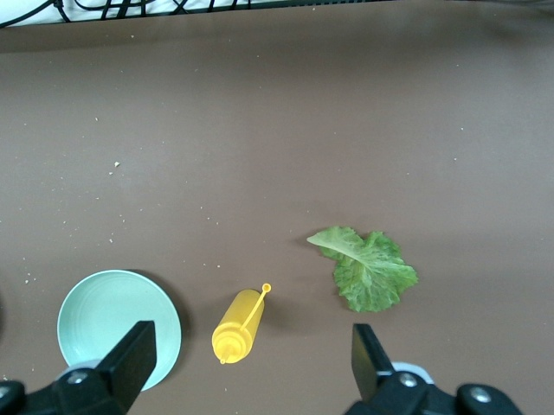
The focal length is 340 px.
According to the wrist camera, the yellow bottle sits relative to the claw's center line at 11 cm down.
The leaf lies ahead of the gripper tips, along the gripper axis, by 32 cm.
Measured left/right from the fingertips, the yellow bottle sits 4 cm to the left.
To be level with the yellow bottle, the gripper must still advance 20 cm.
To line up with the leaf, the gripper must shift right.
